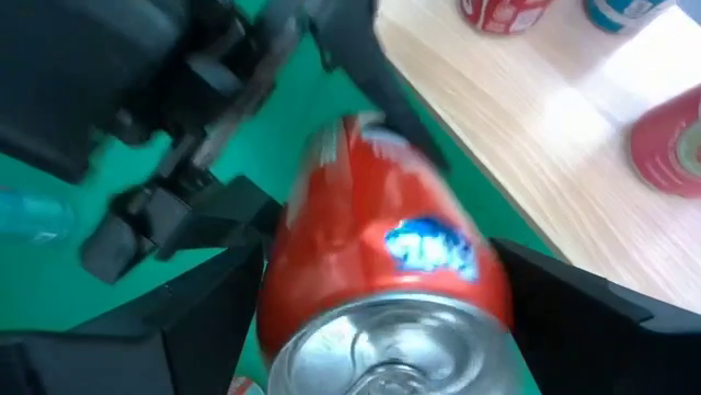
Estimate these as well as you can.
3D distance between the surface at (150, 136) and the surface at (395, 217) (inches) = 4
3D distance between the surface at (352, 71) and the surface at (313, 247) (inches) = 3
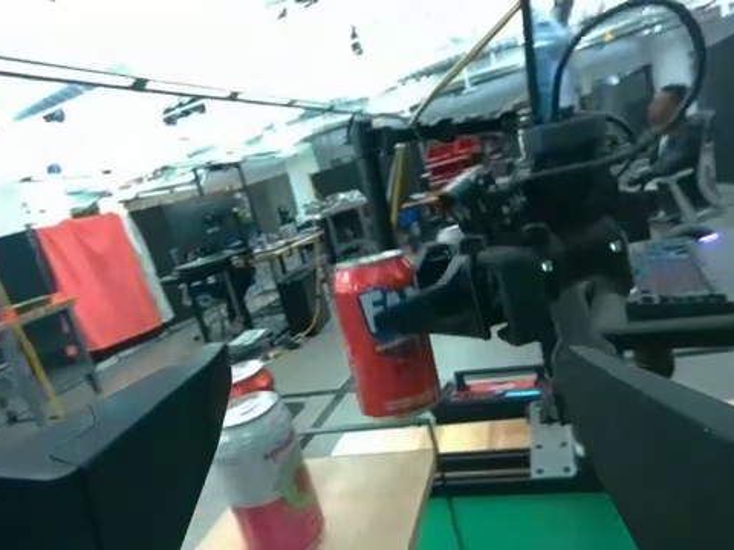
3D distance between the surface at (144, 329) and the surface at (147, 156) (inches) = 72
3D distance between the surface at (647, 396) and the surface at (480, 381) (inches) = 71
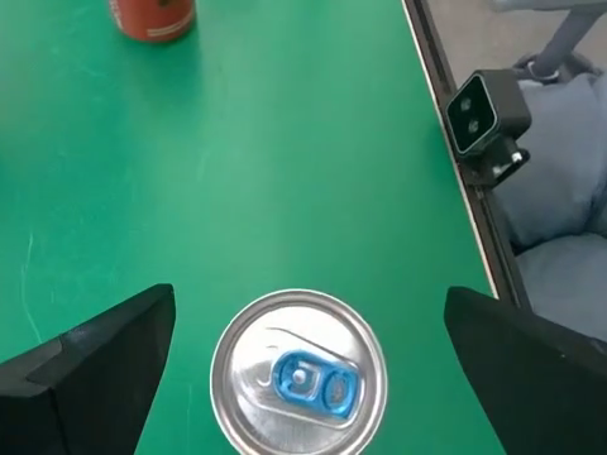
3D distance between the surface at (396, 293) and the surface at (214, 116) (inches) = 7
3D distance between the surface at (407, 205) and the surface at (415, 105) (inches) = 3
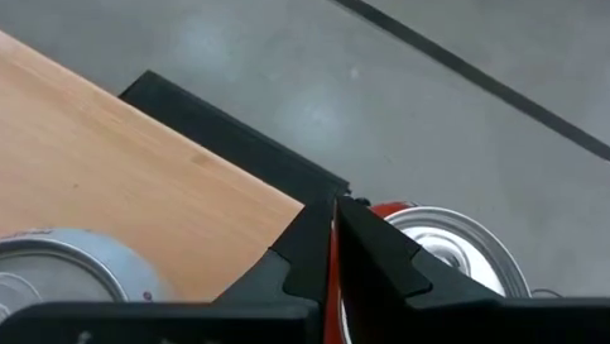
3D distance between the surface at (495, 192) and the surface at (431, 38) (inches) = 25
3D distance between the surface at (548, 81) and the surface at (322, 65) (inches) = 37
